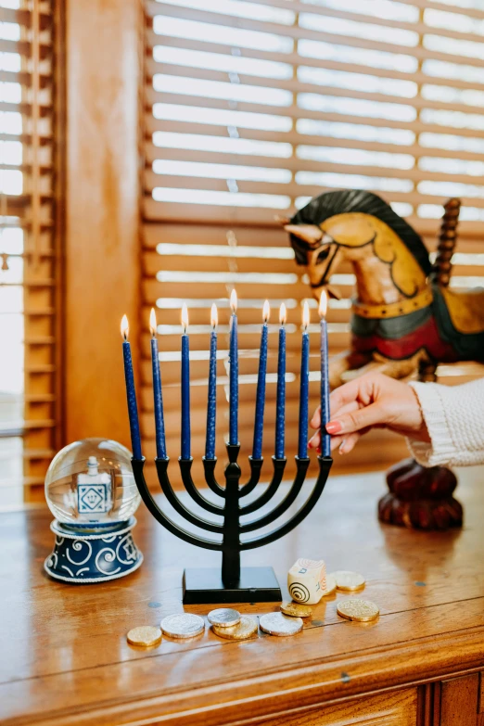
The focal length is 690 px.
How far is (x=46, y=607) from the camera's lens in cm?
89

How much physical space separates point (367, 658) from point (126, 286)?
930mm

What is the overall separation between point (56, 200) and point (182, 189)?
27cm

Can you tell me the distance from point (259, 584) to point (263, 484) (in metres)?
0.54

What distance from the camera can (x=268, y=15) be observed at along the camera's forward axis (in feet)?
5.06

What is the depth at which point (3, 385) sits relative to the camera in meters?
1.41

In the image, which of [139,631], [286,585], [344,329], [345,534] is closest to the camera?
[139,631]

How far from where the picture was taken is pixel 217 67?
1504mm

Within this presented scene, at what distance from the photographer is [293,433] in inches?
64.4

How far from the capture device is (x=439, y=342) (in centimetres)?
128

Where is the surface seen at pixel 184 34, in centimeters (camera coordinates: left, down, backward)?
(12, -70, -147)

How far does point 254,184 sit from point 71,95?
1.40 feet

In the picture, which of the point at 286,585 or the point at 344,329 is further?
the point at 344,329

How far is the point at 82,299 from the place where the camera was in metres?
1.42

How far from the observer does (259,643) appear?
81 centimetres

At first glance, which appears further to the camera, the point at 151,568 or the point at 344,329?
the point at 344,329

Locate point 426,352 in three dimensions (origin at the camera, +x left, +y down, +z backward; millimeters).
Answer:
(-341, -19, -1271)

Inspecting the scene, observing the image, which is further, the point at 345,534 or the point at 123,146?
the point at 123,146

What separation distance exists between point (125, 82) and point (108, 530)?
36.3 inches

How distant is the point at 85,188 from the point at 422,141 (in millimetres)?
856

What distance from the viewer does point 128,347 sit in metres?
0.86

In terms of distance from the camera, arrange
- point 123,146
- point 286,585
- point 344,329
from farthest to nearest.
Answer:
point 344,329 → point 123,146 → point 286,585

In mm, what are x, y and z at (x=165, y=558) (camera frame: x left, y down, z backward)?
(119, 305, -1071)
